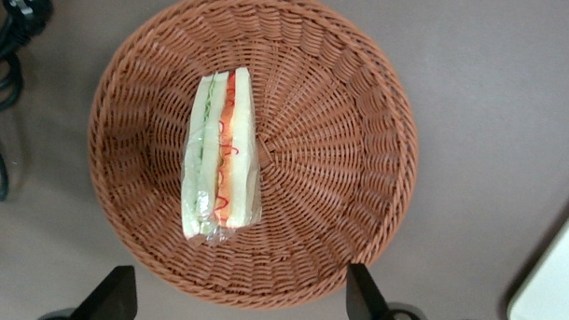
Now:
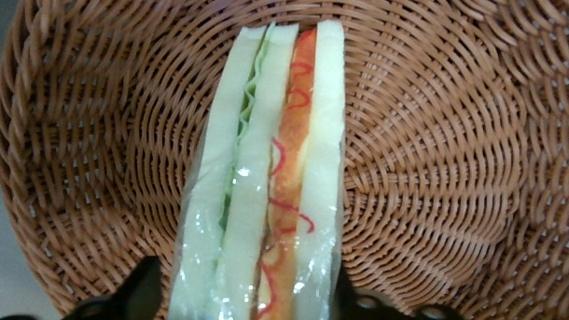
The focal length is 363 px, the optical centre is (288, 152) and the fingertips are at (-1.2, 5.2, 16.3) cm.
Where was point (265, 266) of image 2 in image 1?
[219, 169]
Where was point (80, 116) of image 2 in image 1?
[126, 132]
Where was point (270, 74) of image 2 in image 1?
[216, 95]
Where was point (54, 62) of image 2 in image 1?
[115, 106]
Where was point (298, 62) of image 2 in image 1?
[230, 88]
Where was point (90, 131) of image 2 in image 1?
[131, 141]
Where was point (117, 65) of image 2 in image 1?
[143, 105]
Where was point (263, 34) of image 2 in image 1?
[212, 78]
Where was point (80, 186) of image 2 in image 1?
[128, 171]
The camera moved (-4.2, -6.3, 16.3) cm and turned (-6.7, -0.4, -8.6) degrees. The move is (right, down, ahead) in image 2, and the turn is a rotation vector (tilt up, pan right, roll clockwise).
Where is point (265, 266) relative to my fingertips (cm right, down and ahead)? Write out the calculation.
Same point in image 1: (219, 169)
Lens distortion: small
Corrected for the turn = (219, 169) rotated by (6.7, 0.4, 8.6) degrees = (223, 116)
Shift in y = 116 - 266 = -150 px
Pixels from centre = 116 - 152 = -36 px
Depth = (focal length × move down - pixels from centre × move ahead) / shift = (363 × (-6.3) - (-36) × 16.3) / (-150) = (-2286.9 - (-586.8)) / (-150) = -1700.1 / (-150) = 11.3 cm
Right of the camera = (x - centre x) × depth / focal length = (265 - 288) × 11.3 / 363 = -0.7 cm
Down from the camera = (y - centre y) × depth / focal length = (266 - 152) × 11.3 / 363 = 3.5 cm
Offset = (right, down, depth) - fingertips = (-0.7, 3.5, 11.3) - (-1.2, 5.2, 16.3) = (0.5, -1.7, -5.0) cm
Would the fingertips close on that exact spot? no
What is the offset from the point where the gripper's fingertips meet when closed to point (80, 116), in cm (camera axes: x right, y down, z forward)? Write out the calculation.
Same point in image 1: (126, 132)
Lens distortion: small
Corrected for the turn = (126, 132) rotated by (6.7, 0.4, 8.6) degrees = (134, 65)
Shift in x = 134 - 80 = 54 px
Pixels from centre = 134 - 288 = -154 px
Depth = (focal length × move right - pixels from centre × move ahead) / shift = (363 × (-4.2) - (-154) × 16.3) / 54 = (-1524.6 - (-2510.2)) / 54 = 985.6 / 54 = 18.3 cm
Right of the camera = (x - centre x) × depth / focal length = (80 - 288) × 18.3 / 363 = -10.5 cm
Down from the camera = (y - centre y) × depth / focal length = (116 - 152) × 18.3 / 363 = -1.8 cm
Offset = (right, down, depth) - fingertips = (-10.5, -1.8, 18.3) - (-1.2, 5.2, 16.3) = (-9.3, -7.0, 2.0) cm
Would the fingertips close on that exact spot? no
